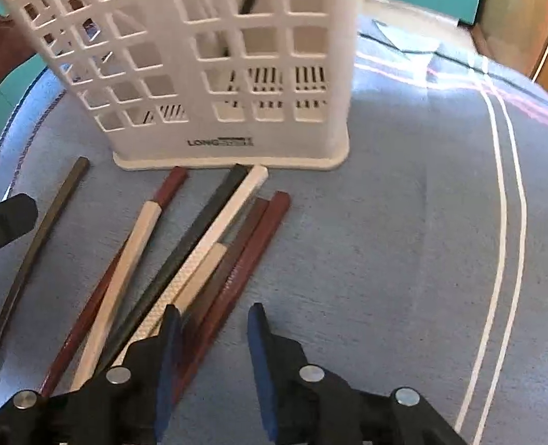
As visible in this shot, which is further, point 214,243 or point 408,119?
point 408,119

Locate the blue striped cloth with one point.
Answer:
[428, 208]

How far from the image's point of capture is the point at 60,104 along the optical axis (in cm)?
19.4

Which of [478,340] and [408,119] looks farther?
[408,119]

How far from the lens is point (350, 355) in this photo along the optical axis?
119 millimetres

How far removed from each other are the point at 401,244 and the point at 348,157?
0.172 ft

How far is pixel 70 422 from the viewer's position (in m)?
0.056

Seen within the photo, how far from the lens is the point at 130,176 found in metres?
0.168

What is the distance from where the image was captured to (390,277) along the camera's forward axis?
13.2 cm

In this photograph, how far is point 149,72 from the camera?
11.4cm

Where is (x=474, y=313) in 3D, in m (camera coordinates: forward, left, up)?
(0.119, -0.092, -0.038)

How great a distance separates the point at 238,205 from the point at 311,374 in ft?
0.297

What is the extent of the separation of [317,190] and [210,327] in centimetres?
8.1

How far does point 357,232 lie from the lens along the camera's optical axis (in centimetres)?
14.3

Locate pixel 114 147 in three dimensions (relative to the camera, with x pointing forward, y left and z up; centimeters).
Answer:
(15.9, 8.7, 4.3)

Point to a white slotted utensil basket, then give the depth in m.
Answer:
(221, 27), 0.096 m

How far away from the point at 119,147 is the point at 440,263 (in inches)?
6.83

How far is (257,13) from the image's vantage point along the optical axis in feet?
0.302

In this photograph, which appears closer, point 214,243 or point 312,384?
point 312,384
